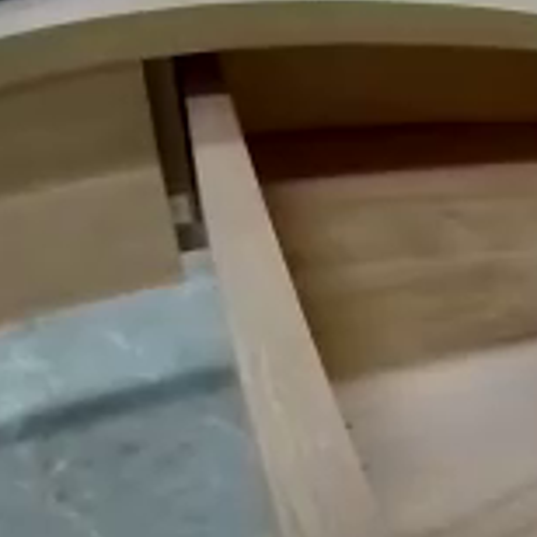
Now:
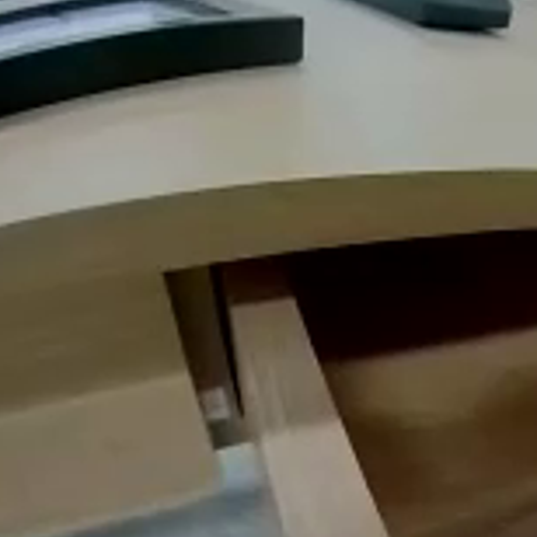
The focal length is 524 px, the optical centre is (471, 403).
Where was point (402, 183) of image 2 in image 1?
[293, 6]
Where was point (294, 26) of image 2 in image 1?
out of view
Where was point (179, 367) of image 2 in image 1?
[153, 163]
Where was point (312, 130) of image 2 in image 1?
out of view
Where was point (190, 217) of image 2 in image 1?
[164, 24]
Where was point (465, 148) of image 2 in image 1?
out of view
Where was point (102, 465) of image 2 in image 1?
[92, 245]
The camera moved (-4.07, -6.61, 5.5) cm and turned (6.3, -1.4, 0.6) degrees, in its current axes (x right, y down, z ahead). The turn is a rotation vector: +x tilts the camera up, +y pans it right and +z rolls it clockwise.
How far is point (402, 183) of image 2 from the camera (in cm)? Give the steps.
In image 1: (293, 6)
Lens distortion: too large to triangulate
Depth ≈ 9.8 cm
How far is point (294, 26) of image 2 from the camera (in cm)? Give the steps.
In image 1: out of view, so can't triangulate
Depth ≈ 13.6 cm
